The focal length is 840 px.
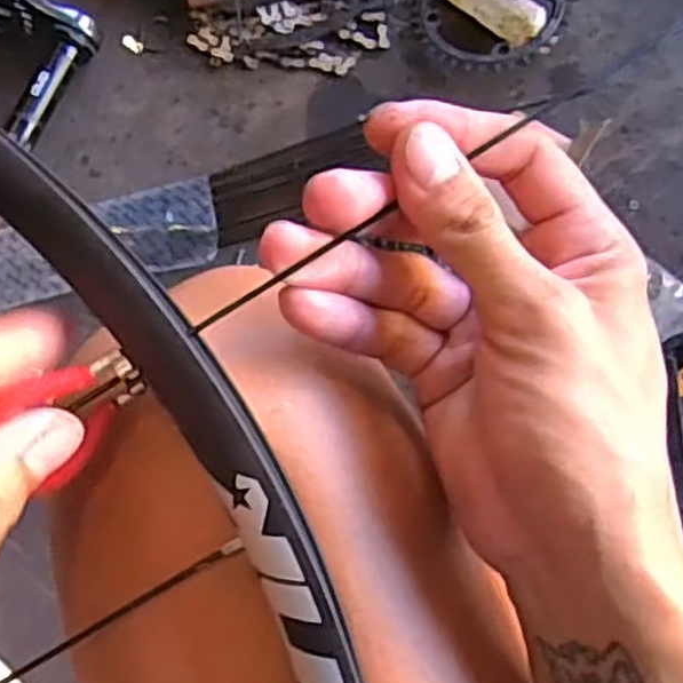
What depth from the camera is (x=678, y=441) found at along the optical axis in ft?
2.26

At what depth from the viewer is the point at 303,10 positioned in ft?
2.47

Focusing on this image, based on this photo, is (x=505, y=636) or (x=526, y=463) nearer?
(x=526, y=463)

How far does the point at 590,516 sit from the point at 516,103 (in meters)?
0.60

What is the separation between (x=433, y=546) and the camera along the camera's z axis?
27.0cm

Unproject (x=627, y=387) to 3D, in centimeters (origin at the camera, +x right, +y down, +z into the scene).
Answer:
(7.8, 1.2, 23.0)

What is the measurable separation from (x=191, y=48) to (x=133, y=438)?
23.45 inches

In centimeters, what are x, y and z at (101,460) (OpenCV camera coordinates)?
(-7.2, 3.6, 25.1)

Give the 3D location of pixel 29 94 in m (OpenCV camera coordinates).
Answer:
(-0.269, -0.213, 0.721)

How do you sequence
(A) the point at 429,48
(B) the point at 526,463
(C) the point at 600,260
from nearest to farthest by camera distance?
(B) the point at 526,463 → (C) the point at 600,260 → (A) the point at 429,48

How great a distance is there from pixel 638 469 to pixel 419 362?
76 millimetres

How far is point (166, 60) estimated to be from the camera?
0.76 meters

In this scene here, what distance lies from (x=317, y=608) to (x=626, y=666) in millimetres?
91

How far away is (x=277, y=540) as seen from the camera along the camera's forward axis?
0.22 meters

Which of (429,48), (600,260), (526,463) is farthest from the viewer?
(429,48)

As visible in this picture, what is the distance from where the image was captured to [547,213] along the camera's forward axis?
258mm

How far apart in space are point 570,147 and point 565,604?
58.0cm

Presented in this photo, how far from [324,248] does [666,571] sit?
0.421ft

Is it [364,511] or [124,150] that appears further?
[124,150]

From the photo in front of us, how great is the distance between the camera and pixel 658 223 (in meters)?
0.73

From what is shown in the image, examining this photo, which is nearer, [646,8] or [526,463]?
[526,463]

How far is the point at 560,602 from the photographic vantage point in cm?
24.3

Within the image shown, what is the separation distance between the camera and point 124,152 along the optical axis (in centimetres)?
77.0
